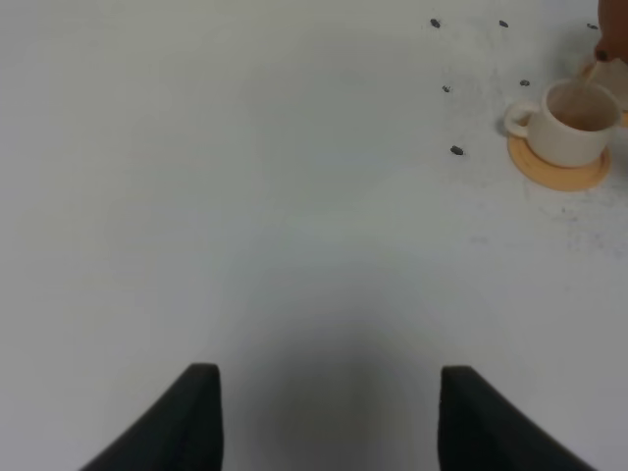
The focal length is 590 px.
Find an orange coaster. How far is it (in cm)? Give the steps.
Pixel: (559, 170)
Opposite edges: (511, 159), (606, 173)
Size in pixels = √((606 − 511)² + (173 − 159)²) = 96 px
True size ≈ 6.8 cm
Depth = focal length × true size / size in pixels = 590 × 6.8 / 96 = 41.8 cm
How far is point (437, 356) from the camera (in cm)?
35.2
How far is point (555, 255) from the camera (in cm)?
39.4
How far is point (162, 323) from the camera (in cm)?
35.1
